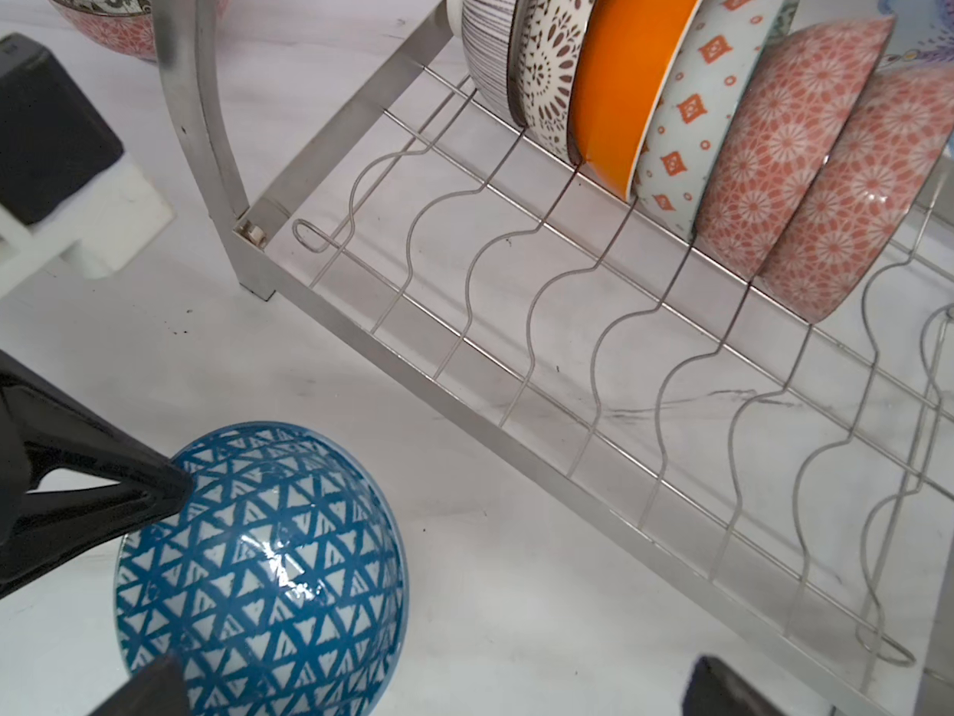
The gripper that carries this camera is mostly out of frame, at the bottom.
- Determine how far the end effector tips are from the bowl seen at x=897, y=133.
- Around 10.5 in.
